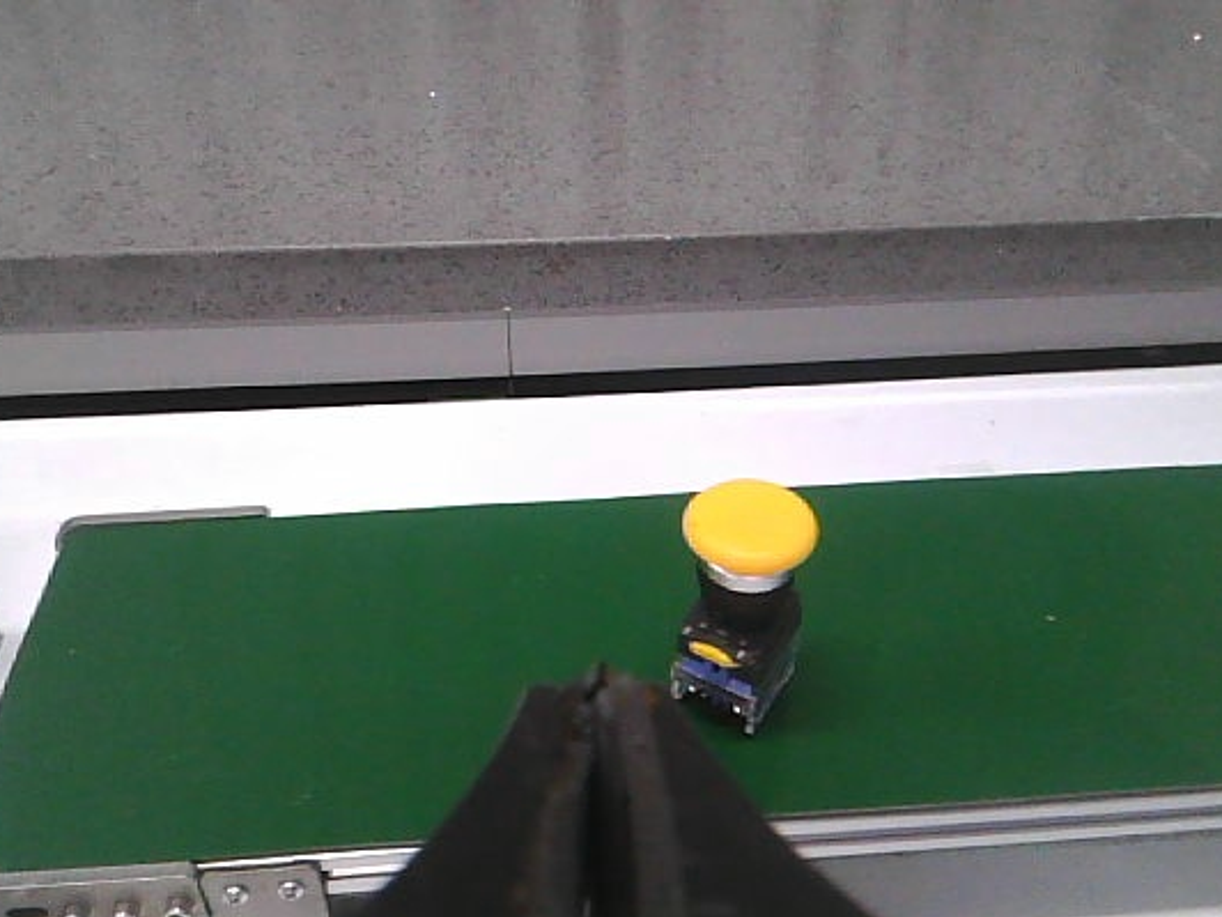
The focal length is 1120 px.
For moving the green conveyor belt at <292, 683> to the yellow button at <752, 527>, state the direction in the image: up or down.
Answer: up
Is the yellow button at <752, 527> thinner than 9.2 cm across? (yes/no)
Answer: yes
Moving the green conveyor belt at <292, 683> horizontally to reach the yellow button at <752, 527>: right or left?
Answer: right
